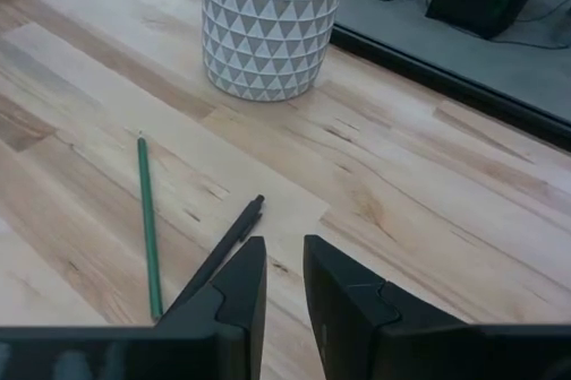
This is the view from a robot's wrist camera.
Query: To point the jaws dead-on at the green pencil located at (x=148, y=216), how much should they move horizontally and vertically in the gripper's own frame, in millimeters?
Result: Left: 88 mm; down: 67 mm
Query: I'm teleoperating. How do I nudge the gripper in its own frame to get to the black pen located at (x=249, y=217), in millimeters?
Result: Left: 11 mm; down: 68 mm; forward: 160 mm
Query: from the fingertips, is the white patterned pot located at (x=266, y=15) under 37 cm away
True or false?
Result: True
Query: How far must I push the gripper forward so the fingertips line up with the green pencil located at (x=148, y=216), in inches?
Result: About 6.2 in
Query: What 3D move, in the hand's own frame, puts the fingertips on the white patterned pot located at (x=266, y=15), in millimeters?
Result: Right: 4 mm; up: 80 mm; forward: 244 mm
